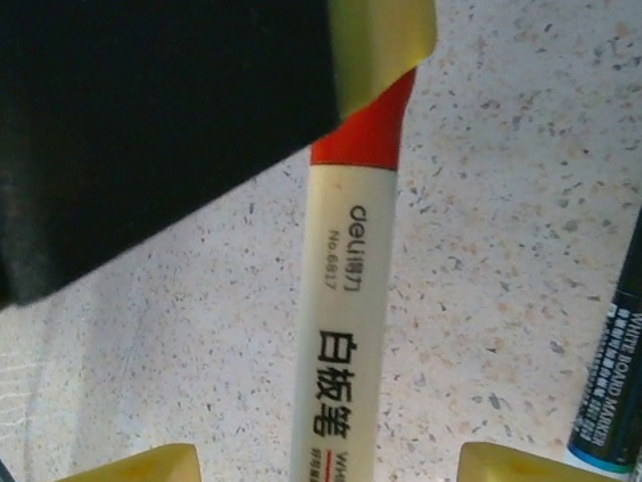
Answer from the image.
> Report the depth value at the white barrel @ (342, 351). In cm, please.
about 8.6 cm
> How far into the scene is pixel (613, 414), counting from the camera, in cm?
about 12.5 cm
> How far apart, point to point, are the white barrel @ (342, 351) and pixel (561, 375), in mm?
about 92 mm
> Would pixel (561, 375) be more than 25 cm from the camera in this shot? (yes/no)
no
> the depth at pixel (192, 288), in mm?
about 274 mm
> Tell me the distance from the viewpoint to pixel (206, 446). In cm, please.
about 26.4 cm
